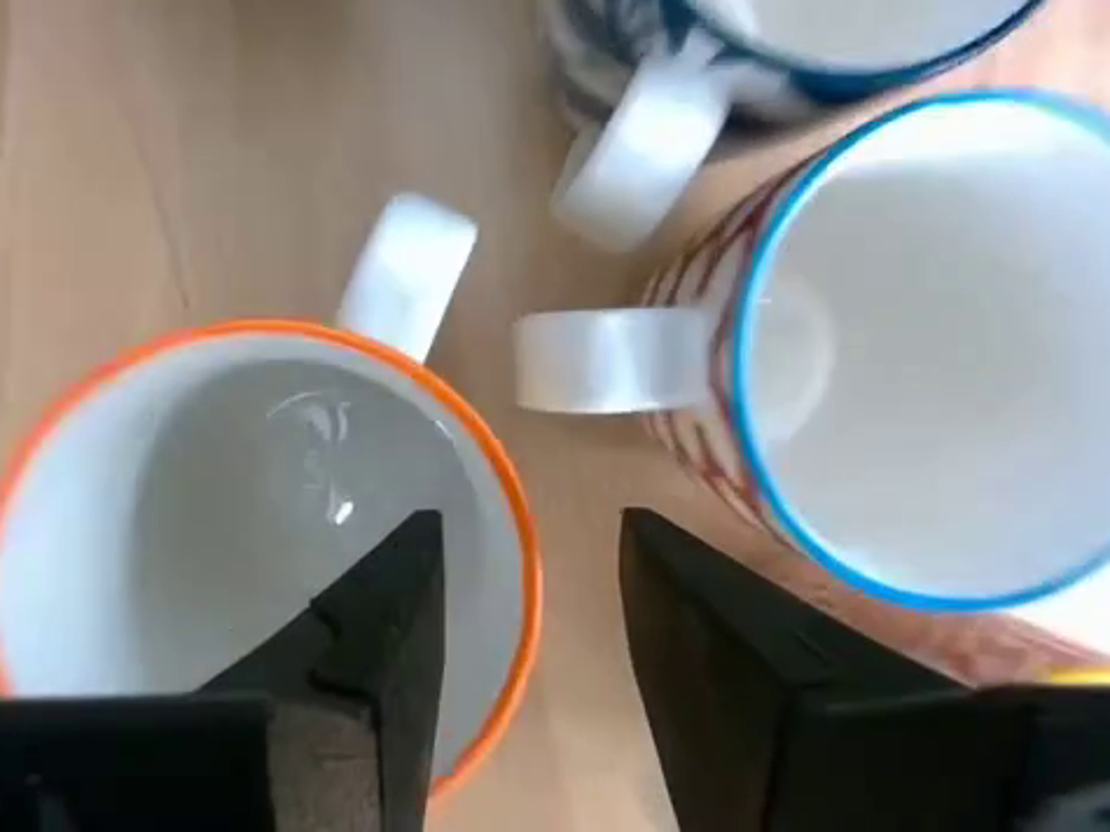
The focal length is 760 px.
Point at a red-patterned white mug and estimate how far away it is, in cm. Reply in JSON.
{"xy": [938, 234], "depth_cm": 12.7}
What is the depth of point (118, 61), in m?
0.250
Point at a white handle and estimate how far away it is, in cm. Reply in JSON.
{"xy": [632, 167], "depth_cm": 12.8}
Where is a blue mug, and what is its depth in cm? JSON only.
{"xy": [699, 71], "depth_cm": 12.2}
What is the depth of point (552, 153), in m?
0.218
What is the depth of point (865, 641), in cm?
6.9
